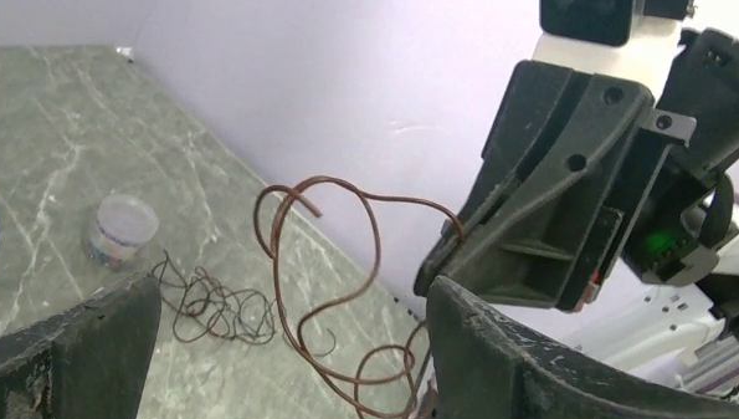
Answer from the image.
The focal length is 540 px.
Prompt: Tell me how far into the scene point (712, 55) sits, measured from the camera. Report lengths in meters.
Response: 0.287 meters

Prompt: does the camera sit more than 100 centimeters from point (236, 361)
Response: no

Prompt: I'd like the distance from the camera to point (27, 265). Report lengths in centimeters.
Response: 45.8 centimeters

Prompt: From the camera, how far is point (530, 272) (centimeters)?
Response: 24.3 centimeters

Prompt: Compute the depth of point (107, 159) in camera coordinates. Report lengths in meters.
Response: 0.640 meters

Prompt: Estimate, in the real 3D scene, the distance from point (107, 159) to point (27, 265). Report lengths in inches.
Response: 8.5 inches

